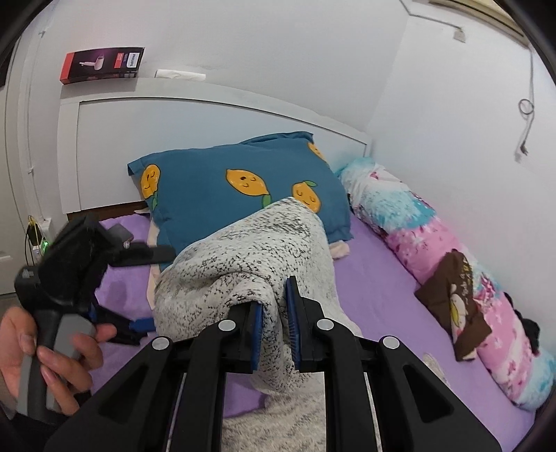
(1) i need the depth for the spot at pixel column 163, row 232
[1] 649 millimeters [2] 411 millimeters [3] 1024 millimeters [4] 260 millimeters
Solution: 2
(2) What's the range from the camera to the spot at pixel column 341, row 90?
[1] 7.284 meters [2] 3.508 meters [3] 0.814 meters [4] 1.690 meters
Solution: 3
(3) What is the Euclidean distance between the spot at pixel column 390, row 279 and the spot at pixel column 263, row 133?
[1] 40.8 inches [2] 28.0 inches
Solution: 2
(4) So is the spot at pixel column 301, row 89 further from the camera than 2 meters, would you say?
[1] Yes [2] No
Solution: 2
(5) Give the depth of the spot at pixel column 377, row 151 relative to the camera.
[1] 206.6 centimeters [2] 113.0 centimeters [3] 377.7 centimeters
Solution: 2
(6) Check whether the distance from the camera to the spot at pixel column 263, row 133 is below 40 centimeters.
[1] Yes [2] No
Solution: 2
